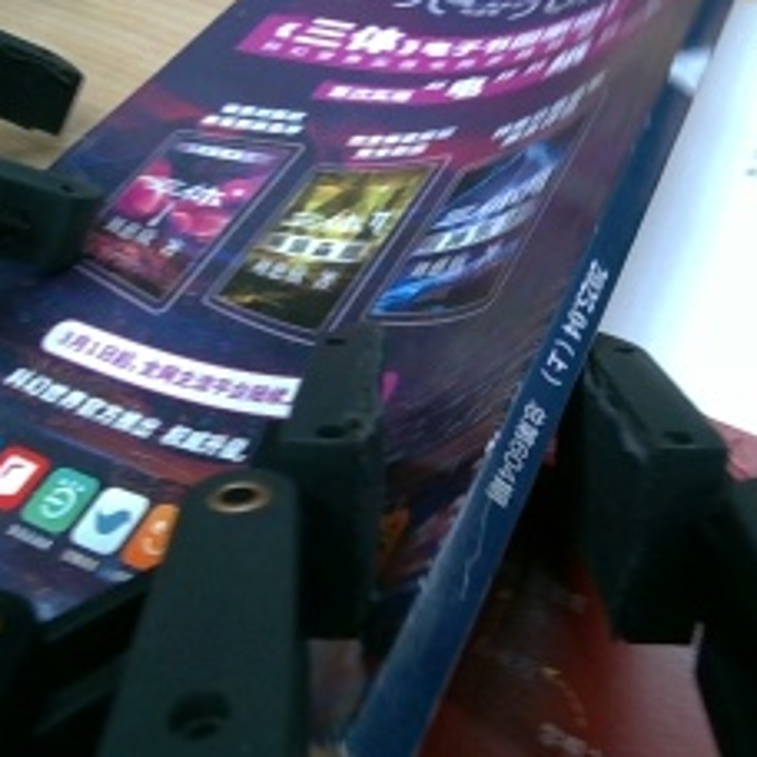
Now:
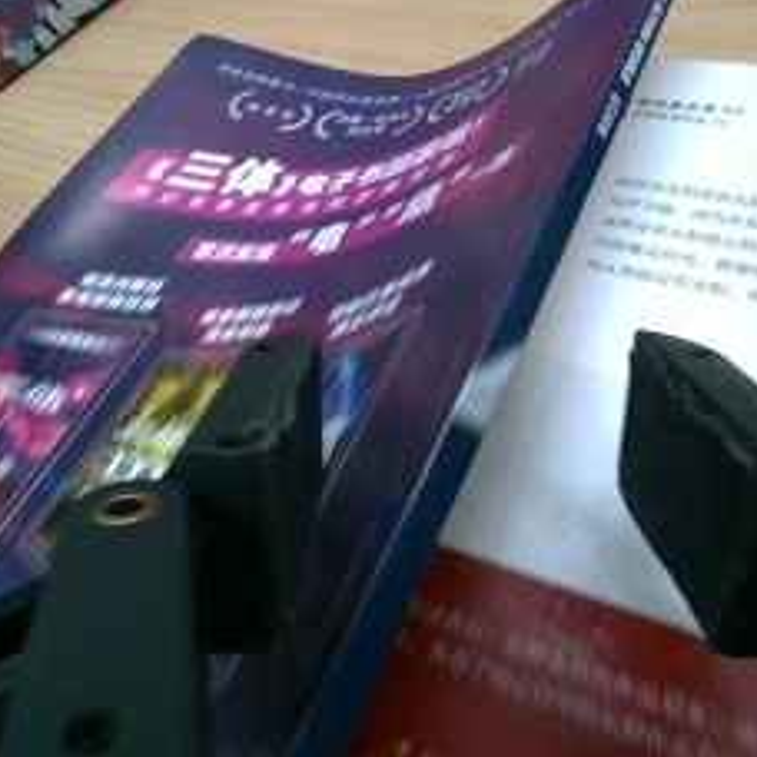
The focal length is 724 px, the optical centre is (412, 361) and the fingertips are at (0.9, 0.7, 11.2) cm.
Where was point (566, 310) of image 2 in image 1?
[728, 206]
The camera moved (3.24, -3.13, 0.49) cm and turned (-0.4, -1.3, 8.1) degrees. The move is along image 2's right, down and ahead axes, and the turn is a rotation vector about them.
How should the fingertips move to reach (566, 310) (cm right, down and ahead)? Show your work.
In image 1: (728, 206)
Lens distortion: small
Without the rotation = (728, 206) rotated by (0.4, 1.3, -8.1) degrees = (723, 154)
Shift in x = 723 - 566 = 157 px
Pixels from centre = 723 - 412 = 311 px
Depth = (focal length * move right - pixels from centre * move ahead) / shift = (724 * 3.24 - 311 * 0.49) / 157 = (2345.76 - 152.39) / 157 = 2193.37 / 157 = 14.0 cm
Right of the camera = (x - centre x) * depth / focal length = (566 - 412) * 14.0 / 724 = 3.0 cm
Down from the camera = (y - centre y) * depth / focal length = (310 - 361) * 14.0 / 724 = -1.0 cm
From the fingertips = (right, down, depth) - fingertips = (3.0, -1.0, 14.0) - (0.9, 0.7, 11.2) = (2.1, -1.7, 2.8) cm
Would the fingertips close on that exact spot? no
